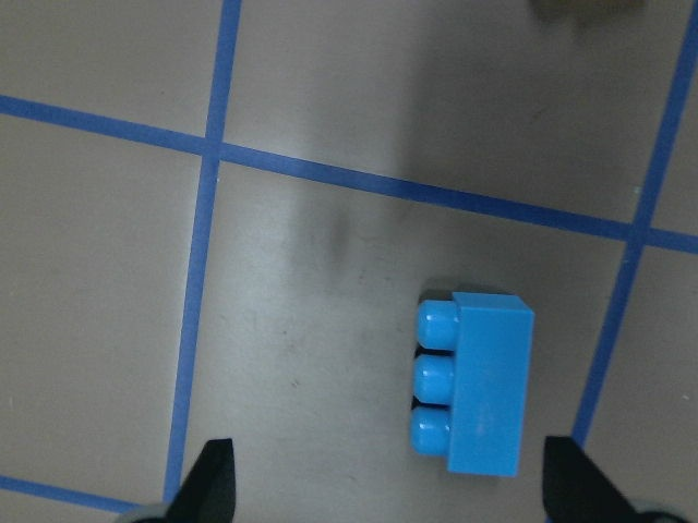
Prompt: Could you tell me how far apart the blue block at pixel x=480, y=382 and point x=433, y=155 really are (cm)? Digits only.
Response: 11.7

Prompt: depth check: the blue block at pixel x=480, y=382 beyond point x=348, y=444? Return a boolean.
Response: False

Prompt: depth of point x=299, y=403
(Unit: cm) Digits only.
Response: 29.0

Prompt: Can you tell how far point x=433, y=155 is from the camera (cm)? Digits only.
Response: 26.0

